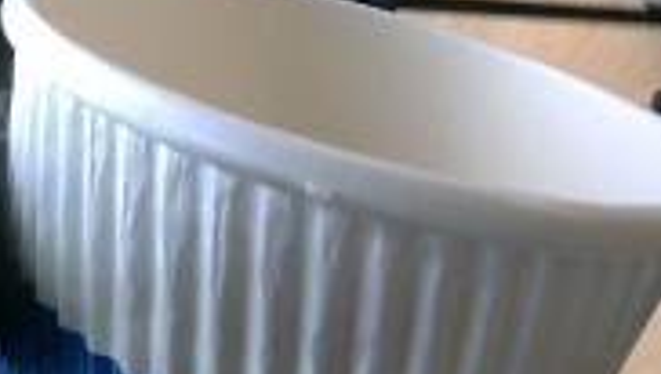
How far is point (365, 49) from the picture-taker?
126mm

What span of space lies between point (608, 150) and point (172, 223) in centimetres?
5.9

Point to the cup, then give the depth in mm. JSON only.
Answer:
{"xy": [314, 295], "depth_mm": 58}

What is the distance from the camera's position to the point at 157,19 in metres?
0.103

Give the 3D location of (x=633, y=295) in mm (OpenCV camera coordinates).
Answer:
(25, 9, 68)

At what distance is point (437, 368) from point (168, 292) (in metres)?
0.021

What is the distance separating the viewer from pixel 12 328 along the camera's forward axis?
0.255 ft

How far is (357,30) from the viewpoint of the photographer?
12.5 centimetres

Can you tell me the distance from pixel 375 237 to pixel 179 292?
0.052 feet

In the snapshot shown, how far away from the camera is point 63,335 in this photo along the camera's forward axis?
70 millimetres

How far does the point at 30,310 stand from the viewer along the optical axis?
0.243 feet

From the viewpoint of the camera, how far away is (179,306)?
61 millimetres

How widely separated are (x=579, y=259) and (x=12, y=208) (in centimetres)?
5.0

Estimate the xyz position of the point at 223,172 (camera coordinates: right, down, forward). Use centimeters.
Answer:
(-0.7, -0.1, 5.4)

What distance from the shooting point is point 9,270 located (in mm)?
77
